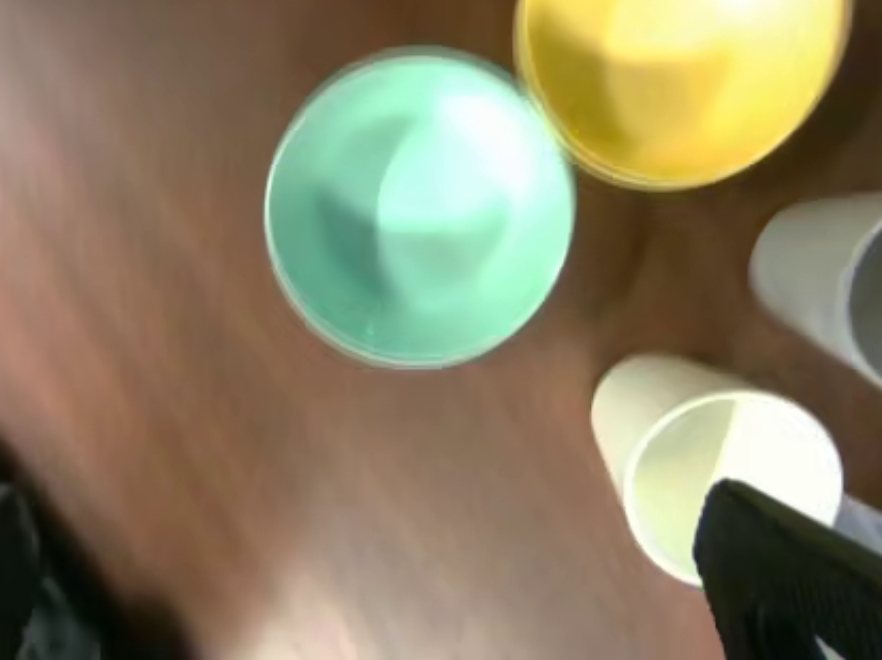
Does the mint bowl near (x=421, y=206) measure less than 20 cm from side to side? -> yes
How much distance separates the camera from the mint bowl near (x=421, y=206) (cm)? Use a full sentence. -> The range from the camera to the mint bowl near (x=421, y=206) is 31.7 cm.
